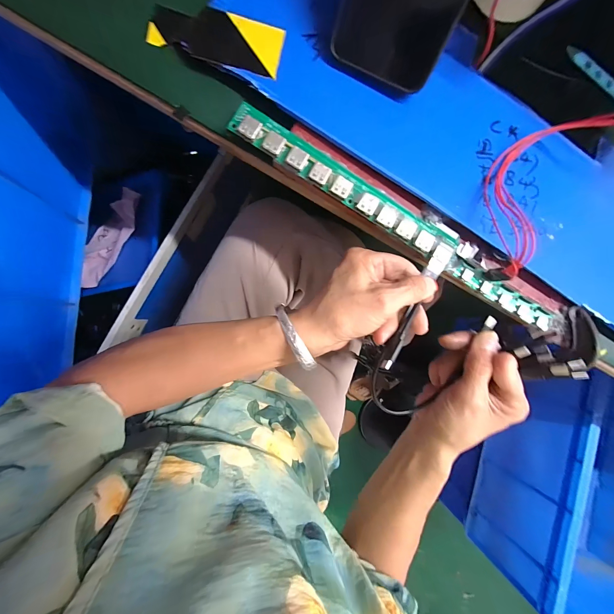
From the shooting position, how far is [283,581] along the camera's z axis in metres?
0.148

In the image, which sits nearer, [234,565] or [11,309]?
[234,565]

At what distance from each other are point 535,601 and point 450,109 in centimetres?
67.5

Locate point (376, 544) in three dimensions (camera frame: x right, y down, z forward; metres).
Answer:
(0.069, 0.238, 0.266)

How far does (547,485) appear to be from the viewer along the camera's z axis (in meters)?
0.429

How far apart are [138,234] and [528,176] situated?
1.843 feet

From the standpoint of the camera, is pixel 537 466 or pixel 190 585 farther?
pixel 537 466

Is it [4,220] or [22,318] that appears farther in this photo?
[22,318]

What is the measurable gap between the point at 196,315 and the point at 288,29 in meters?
0.309

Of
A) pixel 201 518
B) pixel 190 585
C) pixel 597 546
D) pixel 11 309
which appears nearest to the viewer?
pixel 190 585

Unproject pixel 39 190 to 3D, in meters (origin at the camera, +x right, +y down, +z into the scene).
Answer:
(-0.337, -0.147, 0.334)

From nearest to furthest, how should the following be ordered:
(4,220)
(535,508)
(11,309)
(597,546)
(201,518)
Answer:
(201,518) < (4,220) < (11,309) < (535,508) < (597,546)

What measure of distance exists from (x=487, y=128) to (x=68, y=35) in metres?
0.329

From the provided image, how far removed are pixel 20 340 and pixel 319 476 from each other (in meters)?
0.454

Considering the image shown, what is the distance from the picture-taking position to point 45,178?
342 millimetres

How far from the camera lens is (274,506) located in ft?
0.799

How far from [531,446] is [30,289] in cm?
82.5

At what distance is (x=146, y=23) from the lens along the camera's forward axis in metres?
0.201

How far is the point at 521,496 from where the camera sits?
462 millimetres

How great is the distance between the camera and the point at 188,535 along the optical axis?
0.514 feet

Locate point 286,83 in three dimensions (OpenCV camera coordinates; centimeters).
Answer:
(-1.5, -17.0, 20.1)

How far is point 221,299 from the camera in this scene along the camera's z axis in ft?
1.153

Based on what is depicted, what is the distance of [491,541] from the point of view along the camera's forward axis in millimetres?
484
